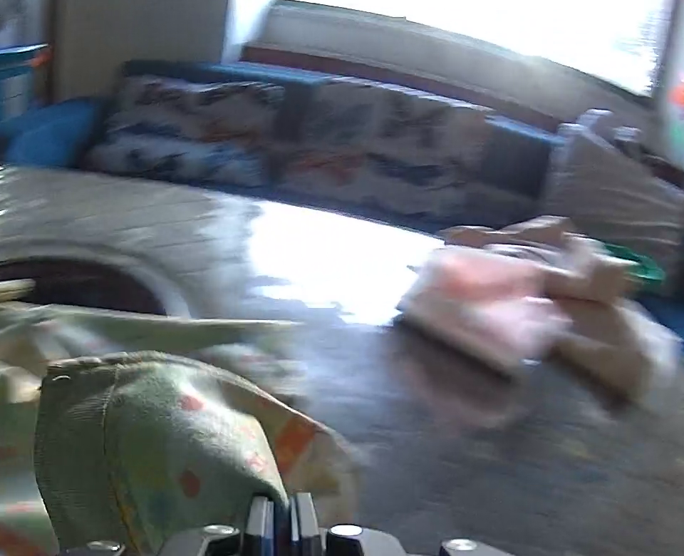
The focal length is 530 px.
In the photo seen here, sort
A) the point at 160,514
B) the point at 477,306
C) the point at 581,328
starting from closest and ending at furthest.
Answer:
1. the point at 160,514
2. the point at 477,306
3. the point at 581,328

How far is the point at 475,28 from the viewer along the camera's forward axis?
8.394ft

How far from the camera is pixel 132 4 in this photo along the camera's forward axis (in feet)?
6.216

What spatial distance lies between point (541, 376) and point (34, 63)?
4017 mm

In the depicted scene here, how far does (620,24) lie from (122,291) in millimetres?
3071

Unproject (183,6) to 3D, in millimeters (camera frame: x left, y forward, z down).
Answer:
(598, 1904, -1146)

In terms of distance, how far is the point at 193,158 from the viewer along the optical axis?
171.2cm

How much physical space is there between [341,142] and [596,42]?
1.791 meters

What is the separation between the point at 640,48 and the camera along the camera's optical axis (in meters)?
2.471

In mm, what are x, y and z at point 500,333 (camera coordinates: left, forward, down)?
(-120, 388, 38)

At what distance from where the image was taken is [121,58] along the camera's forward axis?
1985 millimetres

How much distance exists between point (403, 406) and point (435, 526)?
97 millimetres

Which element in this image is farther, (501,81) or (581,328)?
(501,81)

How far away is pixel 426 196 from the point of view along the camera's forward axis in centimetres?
181.8

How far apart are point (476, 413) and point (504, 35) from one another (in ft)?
8.974

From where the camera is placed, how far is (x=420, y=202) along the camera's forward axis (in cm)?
181.1

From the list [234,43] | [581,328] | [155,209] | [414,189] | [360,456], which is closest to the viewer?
[360,456]

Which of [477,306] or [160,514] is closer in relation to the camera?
[160,514]

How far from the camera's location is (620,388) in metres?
0.416

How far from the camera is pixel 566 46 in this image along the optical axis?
253.0 cm

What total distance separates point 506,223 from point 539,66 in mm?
1146

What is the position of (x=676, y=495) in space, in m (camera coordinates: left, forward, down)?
(-0.254, 0.310, 0.143)

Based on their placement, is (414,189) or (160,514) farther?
(414,189)
